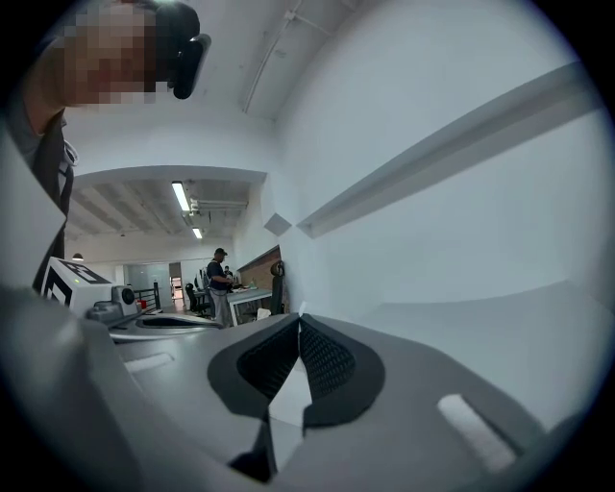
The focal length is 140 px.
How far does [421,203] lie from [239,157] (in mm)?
1664

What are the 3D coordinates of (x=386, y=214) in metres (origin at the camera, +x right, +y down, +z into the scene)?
(0.497, -0.174, 0.806)

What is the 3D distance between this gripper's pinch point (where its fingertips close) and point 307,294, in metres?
1.246

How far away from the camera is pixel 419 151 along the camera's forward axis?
1.743 ft

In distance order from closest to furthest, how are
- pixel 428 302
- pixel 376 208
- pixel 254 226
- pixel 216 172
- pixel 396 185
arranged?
pixel 428 302
pixel 396 185
pixel 376 208
pixel 216 172
pixel 254 226

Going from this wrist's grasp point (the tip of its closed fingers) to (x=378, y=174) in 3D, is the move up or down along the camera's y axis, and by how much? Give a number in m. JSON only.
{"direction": "up", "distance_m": 0.445}

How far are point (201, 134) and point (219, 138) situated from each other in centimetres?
23.0

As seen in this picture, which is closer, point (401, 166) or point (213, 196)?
point (401, 166)

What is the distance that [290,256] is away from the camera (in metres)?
1.443

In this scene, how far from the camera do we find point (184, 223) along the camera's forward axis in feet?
12.928

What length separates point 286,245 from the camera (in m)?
1.495

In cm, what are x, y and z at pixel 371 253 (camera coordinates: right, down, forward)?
(44.0, 6.7, 91.4)

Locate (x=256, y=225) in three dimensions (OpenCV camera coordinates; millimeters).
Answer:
(-953, -345, 2684)

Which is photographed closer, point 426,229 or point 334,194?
point 426,229

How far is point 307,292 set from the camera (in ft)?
4.209

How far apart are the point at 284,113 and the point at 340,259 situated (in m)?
1.834

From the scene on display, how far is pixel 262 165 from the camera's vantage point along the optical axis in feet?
4.748

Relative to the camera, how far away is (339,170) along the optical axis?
0.880 metres

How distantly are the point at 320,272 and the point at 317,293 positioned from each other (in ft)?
0.668

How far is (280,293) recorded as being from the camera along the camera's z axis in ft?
4.643

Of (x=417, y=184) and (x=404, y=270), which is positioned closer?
(x=417, y=184)

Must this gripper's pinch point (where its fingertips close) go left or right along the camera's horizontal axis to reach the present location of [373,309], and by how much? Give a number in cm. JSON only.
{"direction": "right", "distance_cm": 41.9}

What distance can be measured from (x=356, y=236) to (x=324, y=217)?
1.207 ft

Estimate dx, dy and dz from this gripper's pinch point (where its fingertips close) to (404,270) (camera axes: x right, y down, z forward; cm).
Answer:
(57.8, 10.6, 62.9)

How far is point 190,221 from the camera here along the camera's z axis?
3.336 meters

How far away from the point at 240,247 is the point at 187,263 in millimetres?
2482

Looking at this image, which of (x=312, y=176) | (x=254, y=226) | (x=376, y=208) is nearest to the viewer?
(x=376, y=208)
